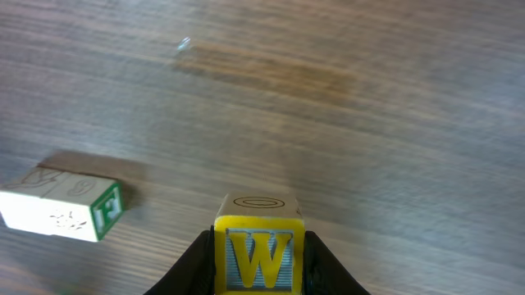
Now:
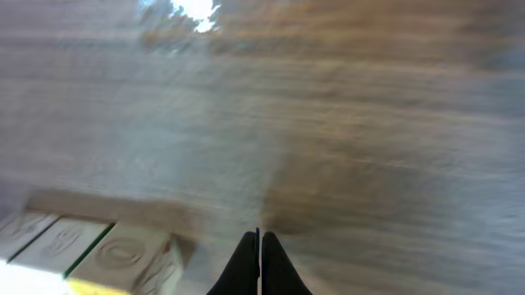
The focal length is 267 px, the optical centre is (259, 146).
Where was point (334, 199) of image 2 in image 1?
[269, 166]
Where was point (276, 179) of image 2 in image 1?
[238, 153]
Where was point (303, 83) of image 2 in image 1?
[259, 101]
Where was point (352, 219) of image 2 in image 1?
[278, 179]
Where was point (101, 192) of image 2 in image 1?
[114, 155]
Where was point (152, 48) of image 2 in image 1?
[179, 70]
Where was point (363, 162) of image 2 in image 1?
[285, 145]
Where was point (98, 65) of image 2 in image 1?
[140, 74]
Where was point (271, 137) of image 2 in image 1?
[239, 127]
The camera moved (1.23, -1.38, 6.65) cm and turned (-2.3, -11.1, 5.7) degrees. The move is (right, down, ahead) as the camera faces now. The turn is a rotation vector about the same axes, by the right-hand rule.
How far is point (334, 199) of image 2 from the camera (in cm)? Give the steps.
Same point in image 1: (269, 166)
Lens distortion: small
Corrected for the turn = (269, 166) rotated by (2.3, 11.1, -5.7) degrees = (323, 152)
Shift in y = 152 − 199 = -47 px
Pixels from centre = 152 − 146 = 6 px
Depth = (focal length × move down − pixels from centre × move ahead) / shift = (267 × (-1.38) − 6 × 6.65) / (-47) = (-368.46 − 39.9) / (-47) = -408.36 / (-47) = 8.7 cm
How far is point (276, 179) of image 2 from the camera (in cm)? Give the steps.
Same point in image 1: (238, 153)
Lens distortion: small
Corrected for the turn = (238, 153) rotated by (2.3, 11.1, -5.7) degrees = (290, 142)
Shift in y = 142 − 179 = -37 px
Pixels from centre = 142 − 146 = -4 px
Depth = (focal length × move down − pixels from centre × move ahead) / shift = (267 × (-1.38) − (-4) × 6.65) / (-37) = (-368.46 − (-26.6)) / (-37) = -341.86 / (-37) = 9.2 cm
